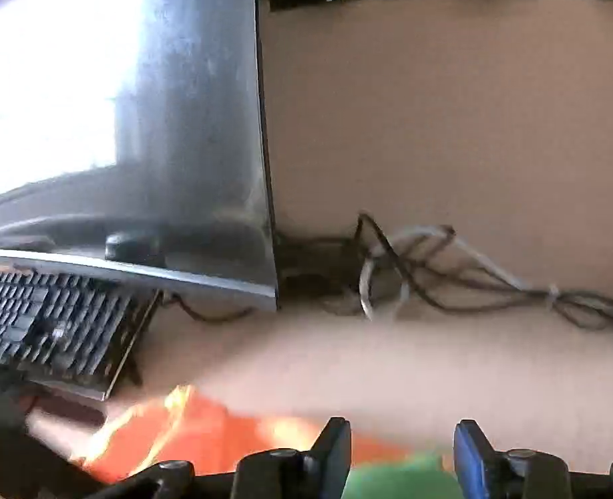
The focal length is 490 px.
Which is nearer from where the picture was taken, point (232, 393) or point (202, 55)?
point (202, 55)

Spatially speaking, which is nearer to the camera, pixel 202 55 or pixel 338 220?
pixel 202 55

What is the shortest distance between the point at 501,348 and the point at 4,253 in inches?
22.67

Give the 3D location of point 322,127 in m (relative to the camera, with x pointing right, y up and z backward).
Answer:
(0.014, 0.125, -0.510)

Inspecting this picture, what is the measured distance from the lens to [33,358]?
1.534ft

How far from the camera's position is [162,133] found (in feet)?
1.21

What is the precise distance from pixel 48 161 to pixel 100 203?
87mm

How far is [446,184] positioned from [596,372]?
0.731ft

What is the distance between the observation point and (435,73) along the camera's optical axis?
0.43 meters

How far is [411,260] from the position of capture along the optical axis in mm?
479

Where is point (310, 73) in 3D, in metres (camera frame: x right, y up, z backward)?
(-0.001, 0.178, -0.492)

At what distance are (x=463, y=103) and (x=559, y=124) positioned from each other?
0.291ft

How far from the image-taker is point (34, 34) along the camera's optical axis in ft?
1.33

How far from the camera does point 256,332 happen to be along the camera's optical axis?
0.49 meters

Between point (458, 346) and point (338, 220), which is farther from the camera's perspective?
point (338, 220)

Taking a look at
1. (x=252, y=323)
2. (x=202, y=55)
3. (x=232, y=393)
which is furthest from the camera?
(x=252, y=323)

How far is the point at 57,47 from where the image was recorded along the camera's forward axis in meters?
0.40

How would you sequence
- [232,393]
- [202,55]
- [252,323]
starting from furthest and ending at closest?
[252,323] → [232,393] → [202,55]

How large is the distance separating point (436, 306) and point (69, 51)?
0.42 metres

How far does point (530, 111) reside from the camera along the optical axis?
40.7 cm

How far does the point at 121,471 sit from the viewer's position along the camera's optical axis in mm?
287

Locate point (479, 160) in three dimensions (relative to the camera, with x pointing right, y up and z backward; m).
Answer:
(0.157, 0.085, -0.448)

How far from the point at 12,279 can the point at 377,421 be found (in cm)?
50.1
